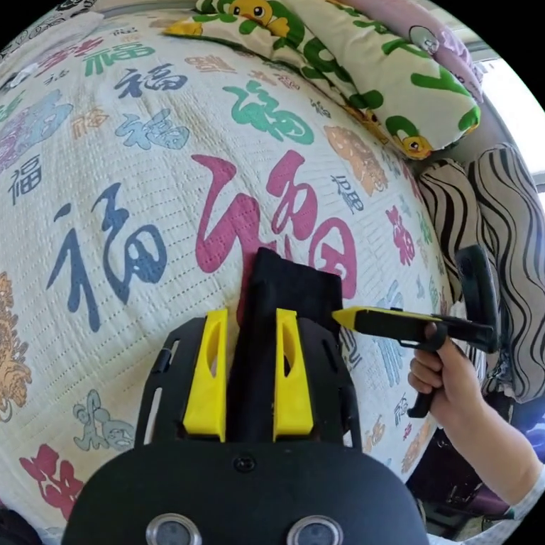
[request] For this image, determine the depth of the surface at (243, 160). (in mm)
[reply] 211
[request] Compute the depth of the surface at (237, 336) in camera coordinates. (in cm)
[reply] 16.4
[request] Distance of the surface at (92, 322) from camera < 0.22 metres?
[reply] yes
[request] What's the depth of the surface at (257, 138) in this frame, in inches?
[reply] 9.0
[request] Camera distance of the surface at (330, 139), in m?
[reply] 0.320
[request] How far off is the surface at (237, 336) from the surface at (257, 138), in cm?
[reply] 23.9
